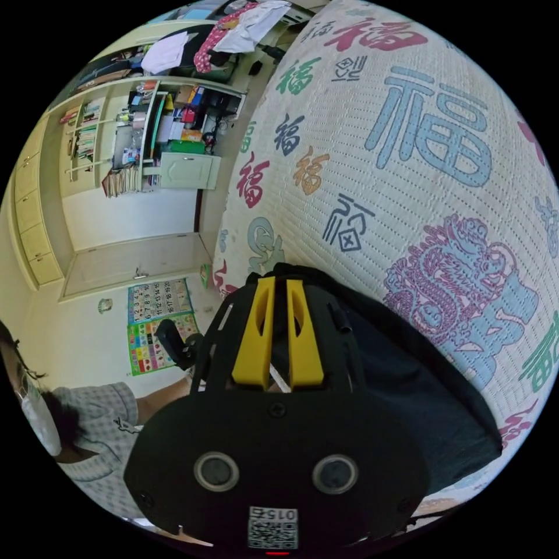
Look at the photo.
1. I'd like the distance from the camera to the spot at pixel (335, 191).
about 151 mm
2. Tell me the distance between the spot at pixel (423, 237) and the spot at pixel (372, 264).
about 54 mm
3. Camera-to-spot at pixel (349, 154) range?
about 126 mm
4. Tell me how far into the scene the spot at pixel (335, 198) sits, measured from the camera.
about 152 mm
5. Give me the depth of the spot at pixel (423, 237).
about 97 mm
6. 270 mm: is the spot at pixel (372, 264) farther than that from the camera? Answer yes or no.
no
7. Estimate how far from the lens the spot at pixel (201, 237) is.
about 2103 mm
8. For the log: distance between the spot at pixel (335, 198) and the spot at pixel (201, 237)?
about 2351 mm
